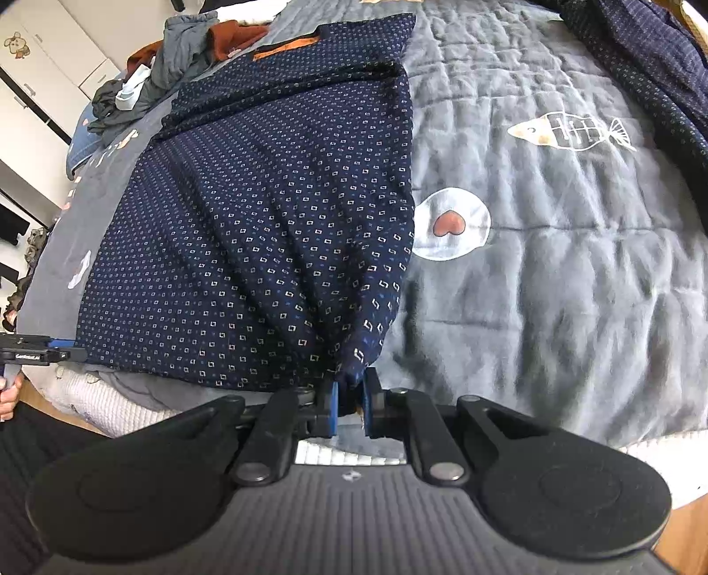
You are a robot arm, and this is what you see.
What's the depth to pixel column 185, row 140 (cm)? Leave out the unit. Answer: 43.3
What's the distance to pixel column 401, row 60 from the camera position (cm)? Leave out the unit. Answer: 36.2
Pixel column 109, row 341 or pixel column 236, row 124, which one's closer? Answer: pixel column 109, row 341
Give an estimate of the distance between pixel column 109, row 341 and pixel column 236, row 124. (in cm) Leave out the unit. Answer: 32.8
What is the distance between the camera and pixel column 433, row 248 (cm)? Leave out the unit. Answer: 23.6
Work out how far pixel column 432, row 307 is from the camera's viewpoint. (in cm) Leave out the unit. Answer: 21.7
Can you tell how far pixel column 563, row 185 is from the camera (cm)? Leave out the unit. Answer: 21.6
